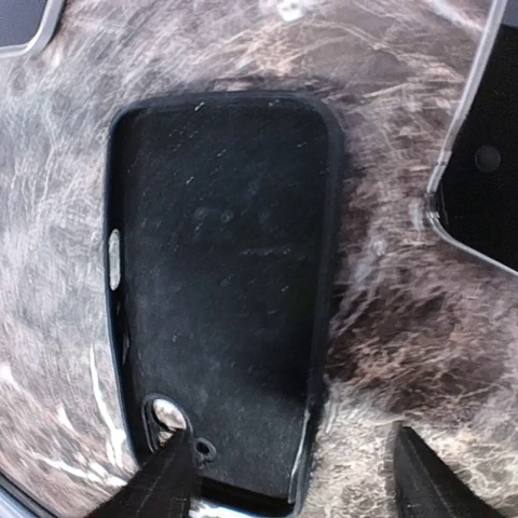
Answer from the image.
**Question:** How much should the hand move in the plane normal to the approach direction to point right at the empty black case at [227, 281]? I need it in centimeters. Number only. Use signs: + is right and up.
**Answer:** [-2.0, 3.4]

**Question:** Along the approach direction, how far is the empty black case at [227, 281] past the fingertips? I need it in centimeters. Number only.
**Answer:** 3.4

